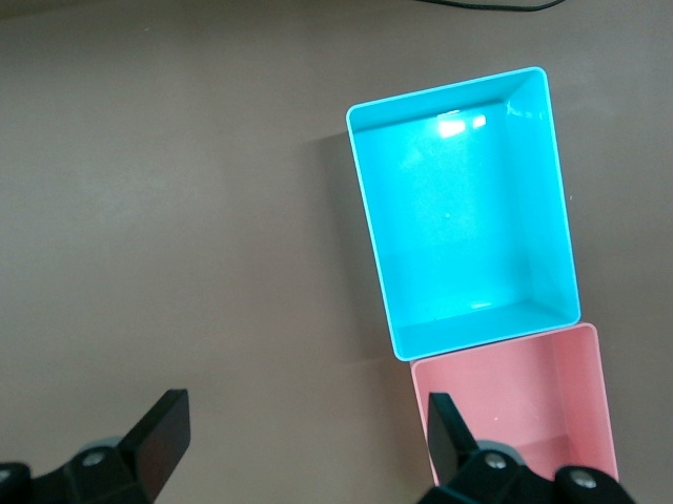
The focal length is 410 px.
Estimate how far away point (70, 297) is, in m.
0.60
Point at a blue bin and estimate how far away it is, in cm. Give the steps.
Pixel: (456, 160)
Edges: (371, 234), (562, 195)
Size in the image = √((562 - 371)² + (234 - 195)²) = 195 px
Real size ≈ 25.2 cm
Depth = focal length × real size / size in the image = 410 × 25.2 / 195 = 53.0 cm
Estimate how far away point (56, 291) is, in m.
0.60
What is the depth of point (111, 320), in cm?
60.8
